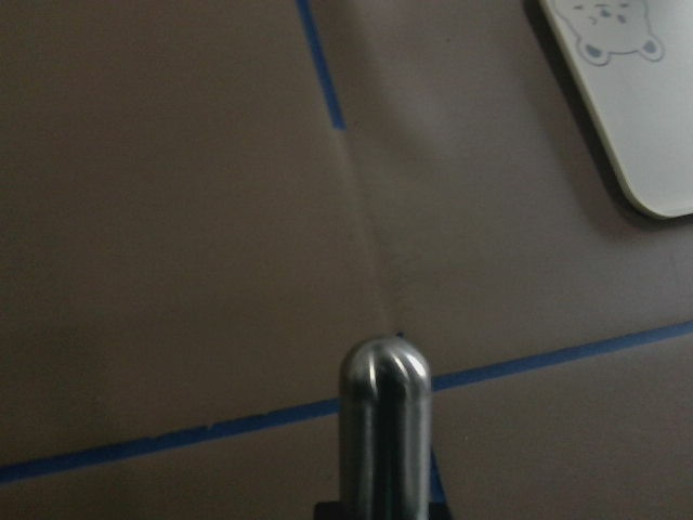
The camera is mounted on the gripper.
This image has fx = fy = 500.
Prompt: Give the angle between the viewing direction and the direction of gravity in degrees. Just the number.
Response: 22

